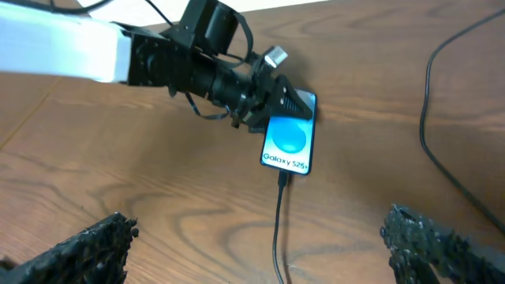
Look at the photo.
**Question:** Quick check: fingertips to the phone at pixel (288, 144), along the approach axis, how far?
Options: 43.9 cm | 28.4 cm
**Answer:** 28.4 cm

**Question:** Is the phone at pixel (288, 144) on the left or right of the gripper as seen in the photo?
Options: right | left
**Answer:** right

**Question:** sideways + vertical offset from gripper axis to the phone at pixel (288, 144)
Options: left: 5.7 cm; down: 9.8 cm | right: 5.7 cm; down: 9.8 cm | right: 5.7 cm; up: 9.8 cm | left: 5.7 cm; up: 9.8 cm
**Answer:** right: 5.7 cm; down: 9.8 cm

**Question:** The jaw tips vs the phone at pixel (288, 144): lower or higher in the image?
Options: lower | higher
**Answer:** lower

